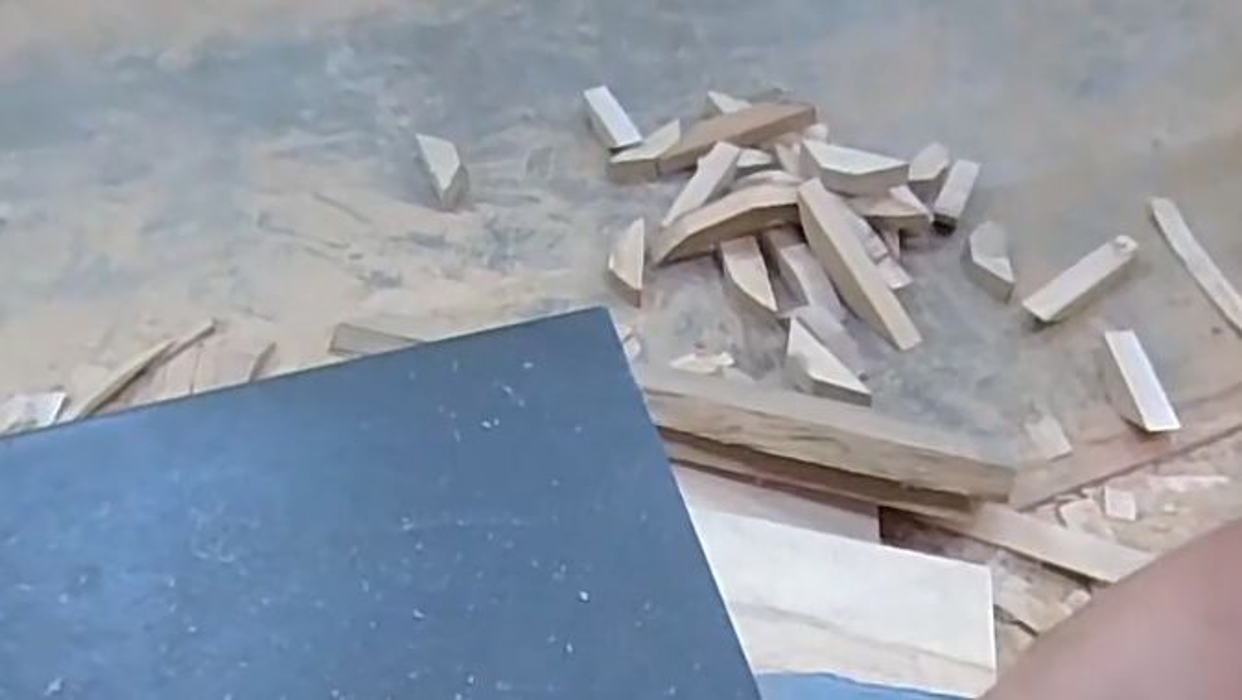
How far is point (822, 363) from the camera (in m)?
1.359
